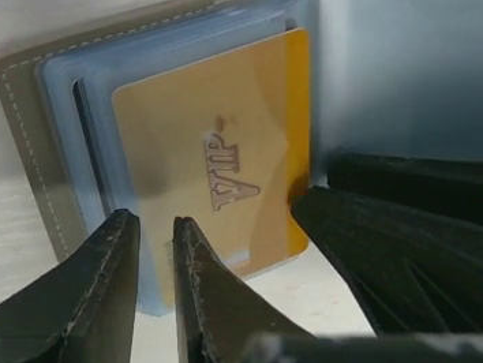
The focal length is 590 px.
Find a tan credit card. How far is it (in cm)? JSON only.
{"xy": [214, 116], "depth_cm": 15.7}
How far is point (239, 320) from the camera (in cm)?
8.1
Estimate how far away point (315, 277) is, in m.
0.239
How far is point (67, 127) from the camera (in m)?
0.149
